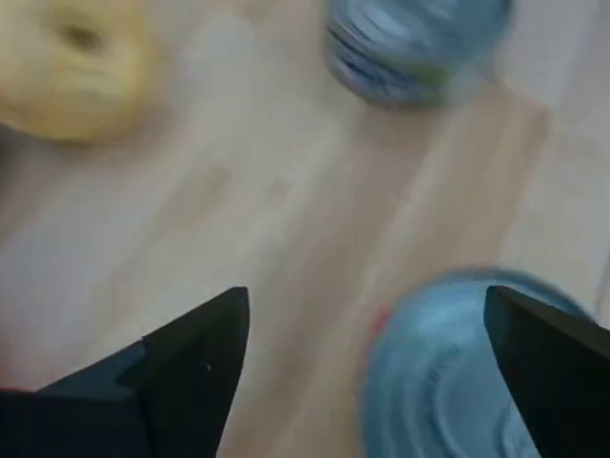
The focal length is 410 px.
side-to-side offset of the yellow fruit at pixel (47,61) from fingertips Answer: Left 4.2 inches.
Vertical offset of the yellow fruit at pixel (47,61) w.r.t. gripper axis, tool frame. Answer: Up 2.5 inches.
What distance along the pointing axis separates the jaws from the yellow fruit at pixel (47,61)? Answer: 2.0 inches.
